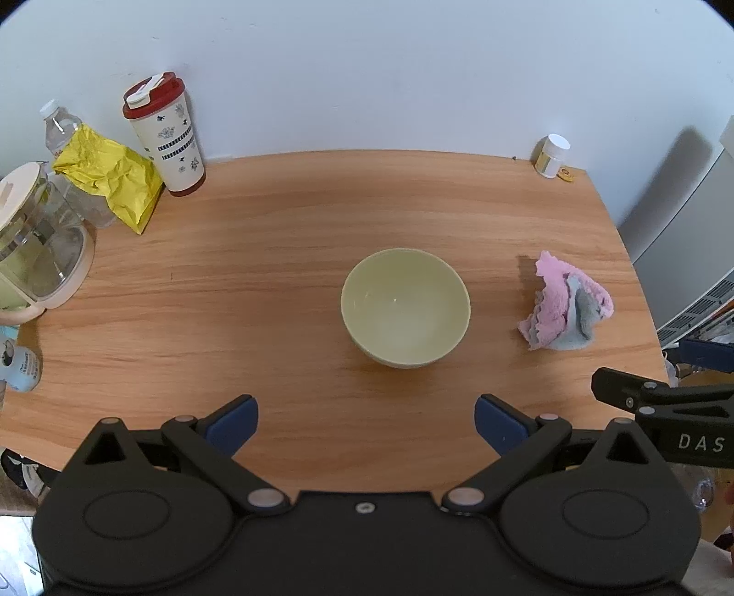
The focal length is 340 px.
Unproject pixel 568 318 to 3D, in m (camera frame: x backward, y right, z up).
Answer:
(-0.333, 0.215, -0.001)

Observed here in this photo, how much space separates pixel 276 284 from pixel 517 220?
1.071ft

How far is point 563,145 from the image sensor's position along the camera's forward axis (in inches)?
16.52

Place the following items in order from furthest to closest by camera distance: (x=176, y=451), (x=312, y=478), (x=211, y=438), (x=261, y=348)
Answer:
(x=261, y=348)
(x=312, y=478)
(x=211, y=438)
(x=176, y=451)

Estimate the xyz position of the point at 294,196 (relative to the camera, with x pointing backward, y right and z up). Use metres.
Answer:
(-0.432, -0.103, 0.162)

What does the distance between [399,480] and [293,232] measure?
305 millimetres

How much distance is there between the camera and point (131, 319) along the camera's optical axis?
0.348 meters

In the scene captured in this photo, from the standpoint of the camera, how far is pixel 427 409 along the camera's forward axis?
32.1 centimetres

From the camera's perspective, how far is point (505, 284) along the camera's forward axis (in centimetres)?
38.5

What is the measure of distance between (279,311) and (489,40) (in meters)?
0.426

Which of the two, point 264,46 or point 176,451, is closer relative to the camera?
point 176,451

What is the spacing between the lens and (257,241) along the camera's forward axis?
39.9 cm

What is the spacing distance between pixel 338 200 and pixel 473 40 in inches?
11.18

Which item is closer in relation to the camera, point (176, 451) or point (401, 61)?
point (176, 451)

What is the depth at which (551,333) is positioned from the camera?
1.080 feet

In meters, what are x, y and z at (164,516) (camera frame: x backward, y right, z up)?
(-0.047, -0.038, -0.037)

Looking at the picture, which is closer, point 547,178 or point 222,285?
point 222,285

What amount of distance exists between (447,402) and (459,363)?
43mm

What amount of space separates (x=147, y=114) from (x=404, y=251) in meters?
0.346

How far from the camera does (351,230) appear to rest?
16.17 inches

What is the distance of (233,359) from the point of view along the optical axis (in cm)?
33.5

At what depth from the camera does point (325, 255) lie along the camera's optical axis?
0.393 metres

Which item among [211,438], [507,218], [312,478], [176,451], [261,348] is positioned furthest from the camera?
[507,218]
